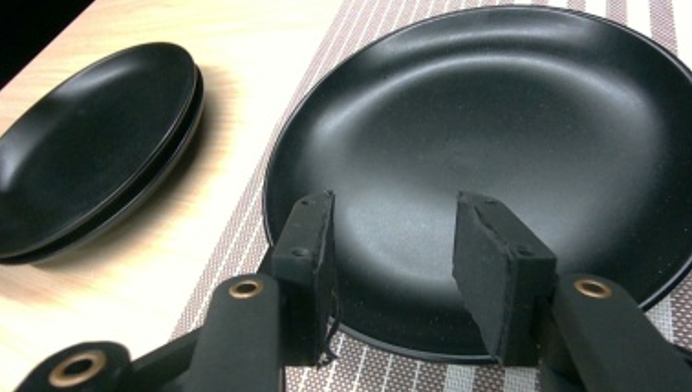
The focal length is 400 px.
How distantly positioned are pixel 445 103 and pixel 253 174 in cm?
13.7

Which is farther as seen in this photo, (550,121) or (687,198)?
(550,121)

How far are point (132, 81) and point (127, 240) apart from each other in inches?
6.81

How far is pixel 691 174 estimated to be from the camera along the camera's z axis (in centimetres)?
15.6

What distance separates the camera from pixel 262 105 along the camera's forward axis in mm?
318

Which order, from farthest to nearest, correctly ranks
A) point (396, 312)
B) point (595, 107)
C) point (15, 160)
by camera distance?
point (15, 160), point (595, 107), point (396, 312)

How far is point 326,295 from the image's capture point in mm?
84

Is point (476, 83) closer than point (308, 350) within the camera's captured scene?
No

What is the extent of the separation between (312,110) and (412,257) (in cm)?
11.4

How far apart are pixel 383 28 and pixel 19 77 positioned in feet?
1.703

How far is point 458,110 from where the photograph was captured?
240 mm

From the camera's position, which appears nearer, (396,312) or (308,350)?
(308,350)

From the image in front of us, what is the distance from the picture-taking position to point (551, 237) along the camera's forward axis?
0.181 meters

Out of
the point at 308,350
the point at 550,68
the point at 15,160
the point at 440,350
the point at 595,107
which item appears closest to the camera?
the point at 308,350

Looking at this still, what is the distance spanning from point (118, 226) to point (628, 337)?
0.319 metres

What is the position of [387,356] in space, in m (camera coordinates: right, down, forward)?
(0.019, 0.073, 0.179)

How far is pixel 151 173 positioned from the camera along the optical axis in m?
0.274

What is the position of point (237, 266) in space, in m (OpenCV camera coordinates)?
(-0.064, 0.042, 0.238)

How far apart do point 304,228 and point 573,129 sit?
0.182m

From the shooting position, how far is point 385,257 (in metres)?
0.206

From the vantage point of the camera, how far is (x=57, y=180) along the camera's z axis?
344 mm

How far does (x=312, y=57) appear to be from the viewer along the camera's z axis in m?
0.331

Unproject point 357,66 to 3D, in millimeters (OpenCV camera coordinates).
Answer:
(8, -85, 262)
